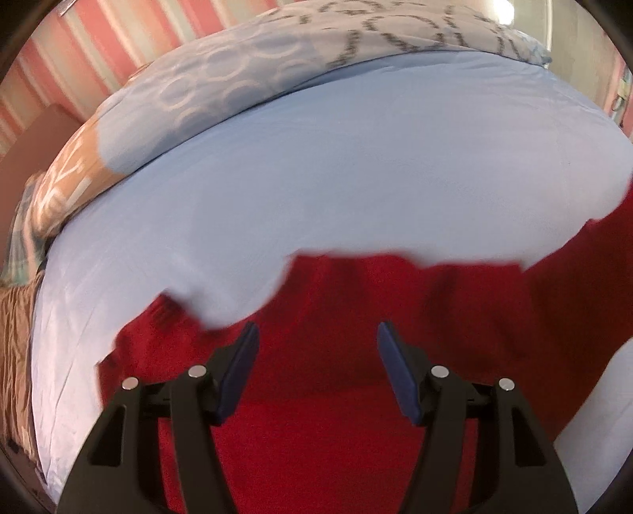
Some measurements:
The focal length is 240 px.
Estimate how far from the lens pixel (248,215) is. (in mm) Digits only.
234
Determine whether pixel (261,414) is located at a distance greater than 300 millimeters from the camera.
No
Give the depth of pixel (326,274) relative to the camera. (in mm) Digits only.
164
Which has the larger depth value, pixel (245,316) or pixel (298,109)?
pixel (298,109)
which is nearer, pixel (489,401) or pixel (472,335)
pixel (489,401)
